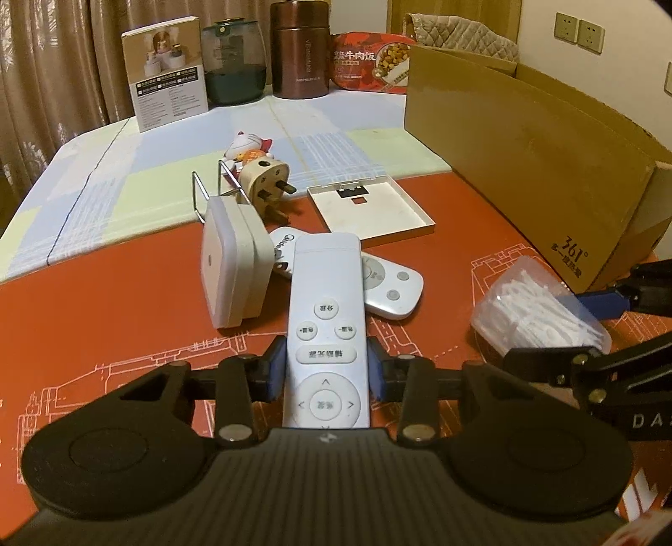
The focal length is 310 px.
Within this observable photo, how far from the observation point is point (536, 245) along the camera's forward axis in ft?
0.77

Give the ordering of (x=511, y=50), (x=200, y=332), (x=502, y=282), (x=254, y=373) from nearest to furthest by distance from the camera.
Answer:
(x=254, y=373), (x=502, y=282), (x=200, y=332), (x=511, y=50)

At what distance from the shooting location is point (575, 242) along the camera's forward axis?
0.19 meters

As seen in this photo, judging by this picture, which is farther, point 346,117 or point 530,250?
point 346,117

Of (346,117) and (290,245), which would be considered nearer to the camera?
(290,245)

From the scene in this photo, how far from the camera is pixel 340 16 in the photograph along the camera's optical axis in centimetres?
72.5

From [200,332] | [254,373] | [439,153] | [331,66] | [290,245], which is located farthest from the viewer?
[331,66]

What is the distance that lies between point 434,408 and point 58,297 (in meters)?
0.28

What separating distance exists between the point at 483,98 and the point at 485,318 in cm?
21.8

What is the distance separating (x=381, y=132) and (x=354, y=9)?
584mm

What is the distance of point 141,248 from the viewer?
23.7 cm

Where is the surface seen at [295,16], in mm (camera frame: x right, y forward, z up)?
(-55, 410, 429)

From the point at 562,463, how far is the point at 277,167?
0.817ft

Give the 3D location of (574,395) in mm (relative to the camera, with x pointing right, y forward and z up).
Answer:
(98, 88, -51)

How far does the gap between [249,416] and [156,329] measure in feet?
0.48

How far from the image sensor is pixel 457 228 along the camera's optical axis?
25.6 centimetres

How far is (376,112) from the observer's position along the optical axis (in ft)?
1.52

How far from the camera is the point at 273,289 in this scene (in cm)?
20.7

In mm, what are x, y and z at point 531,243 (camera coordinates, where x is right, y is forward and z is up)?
(184, 241, 22)

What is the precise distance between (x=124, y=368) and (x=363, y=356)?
0.14 m

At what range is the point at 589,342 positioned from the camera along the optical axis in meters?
0.12

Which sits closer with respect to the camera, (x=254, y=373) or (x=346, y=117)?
(x=254, y=373)

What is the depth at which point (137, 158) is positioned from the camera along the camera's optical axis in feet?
1.18
